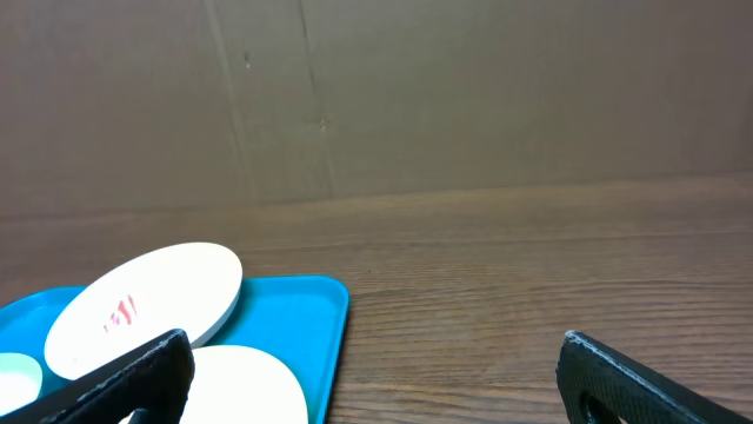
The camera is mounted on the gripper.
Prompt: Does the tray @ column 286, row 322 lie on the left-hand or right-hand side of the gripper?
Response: Left for the tray @ column 286, row 322.

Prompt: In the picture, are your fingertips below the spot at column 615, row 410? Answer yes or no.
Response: No.

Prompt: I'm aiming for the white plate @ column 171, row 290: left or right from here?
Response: It's left for the white plate @ column 171, row 290.

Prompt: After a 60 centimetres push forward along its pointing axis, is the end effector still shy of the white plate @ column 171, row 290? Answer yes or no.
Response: no

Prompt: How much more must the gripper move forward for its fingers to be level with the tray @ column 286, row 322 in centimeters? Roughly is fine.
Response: 23 centimetres from the fingertips.

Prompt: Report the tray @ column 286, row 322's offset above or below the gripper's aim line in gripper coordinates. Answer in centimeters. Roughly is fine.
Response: The up/down move of the end effector in its own frame that lines it up with the tray @ column 286, row 322 is 19 centimetres down.

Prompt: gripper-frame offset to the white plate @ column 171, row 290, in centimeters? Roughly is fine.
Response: The gripper should go 23 centimetres to the left, 19 centimetres down and 28 centimetres forward.

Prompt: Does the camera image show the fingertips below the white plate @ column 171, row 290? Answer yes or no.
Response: Yes.

